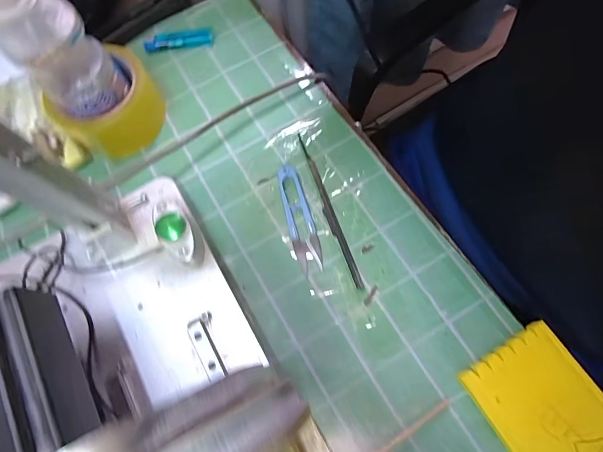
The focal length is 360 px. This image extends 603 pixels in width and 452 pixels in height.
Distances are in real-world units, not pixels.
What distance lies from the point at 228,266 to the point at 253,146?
0.12 metres

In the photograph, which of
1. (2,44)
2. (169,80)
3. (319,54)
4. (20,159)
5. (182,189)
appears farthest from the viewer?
(319,54)

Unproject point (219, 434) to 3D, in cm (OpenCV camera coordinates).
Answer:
(-2.5, 6.5, 11.2)

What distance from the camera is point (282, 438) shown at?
122 millimetres

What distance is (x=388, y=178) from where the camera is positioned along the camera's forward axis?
1.137ft

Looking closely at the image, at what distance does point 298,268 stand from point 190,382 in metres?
0.12

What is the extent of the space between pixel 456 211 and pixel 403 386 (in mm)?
210

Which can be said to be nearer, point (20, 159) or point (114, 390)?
point (20, 159)

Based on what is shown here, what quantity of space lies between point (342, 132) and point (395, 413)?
0.841ft

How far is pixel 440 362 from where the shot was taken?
0.950 ft

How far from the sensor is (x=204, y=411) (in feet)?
0.41

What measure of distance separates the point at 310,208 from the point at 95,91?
0.712 ft

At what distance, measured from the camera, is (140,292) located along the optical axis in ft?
1.00

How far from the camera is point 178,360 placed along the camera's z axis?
0.28 meters

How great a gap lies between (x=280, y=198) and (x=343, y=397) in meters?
0.18

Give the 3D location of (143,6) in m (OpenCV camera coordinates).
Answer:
(-0.183, -0.254, 0.418)

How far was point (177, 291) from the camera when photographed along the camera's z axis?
30.7 cm

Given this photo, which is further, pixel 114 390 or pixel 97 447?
pixel 114 390

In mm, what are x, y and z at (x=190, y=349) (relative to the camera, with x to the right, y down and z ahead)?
(-88, 98, 286)

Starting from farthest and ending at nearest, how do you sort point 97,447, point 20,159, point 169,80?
point 169,80 > point 20,159 > point 97,447

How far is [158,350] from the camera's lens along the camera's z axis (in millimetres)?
287

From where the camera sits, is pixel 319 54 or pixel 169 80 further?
pixel 319 54

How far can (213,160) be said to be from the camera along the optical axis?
0.36m
